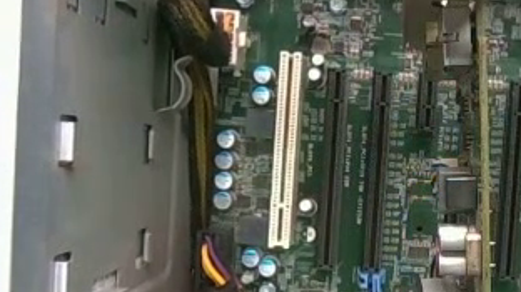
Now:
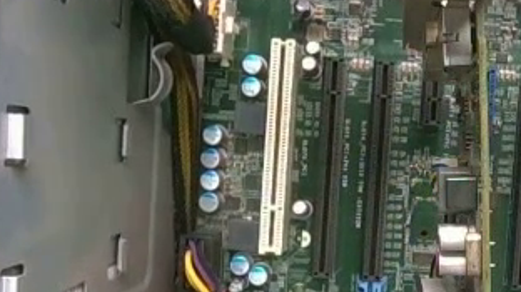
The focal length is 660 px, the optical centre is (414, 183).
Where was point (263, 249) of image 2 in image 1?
[272, 243]
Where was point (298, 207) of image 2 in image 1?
[304, 205]
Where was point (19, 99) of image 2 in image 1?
[69, 109]
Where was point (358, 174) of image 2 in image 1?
[359, 175]
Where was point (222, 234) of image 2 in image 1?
[235, 230]
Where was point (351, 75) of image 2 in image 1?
[353, 85]
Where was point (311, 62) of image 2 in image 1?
[316, 73]
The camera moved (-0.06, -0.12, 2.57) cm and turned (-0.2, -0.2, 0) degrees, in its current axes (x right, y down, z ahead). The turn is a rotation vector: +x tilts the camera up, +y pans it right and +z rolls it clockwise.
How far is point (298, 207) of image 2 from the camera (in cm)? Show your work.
Match in image 1: (304, 205)
Lens distortion: small
Corrected for the turn = (304, 205) rotated by (0.2, 0.2, 0) degrees = (306, 203)
Shift in x = 306 - 298 = 8 px, too small to triangulate
Estimated depth ≈ 26.4 cm
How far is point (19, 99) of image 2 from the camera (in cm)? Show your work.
Match in image 1: (69, 109)
Lens distortion: small
Corrected for the turn = (69, 109) rotated by (0.2, 0.2, 0) degrees = (72, 107)
Shift in x = 72 - 19 = 53 px
Pixels from centre = 72 - 414 = -342 px
Depth = (focal length × move right - pixels from centre × move ahead) / shift = (660 × (-0.06) - (-342) × 2.57) / 53 = (-39.6 - (-878.94)) / 53 = 839.34 / 53 = 15.8 cm
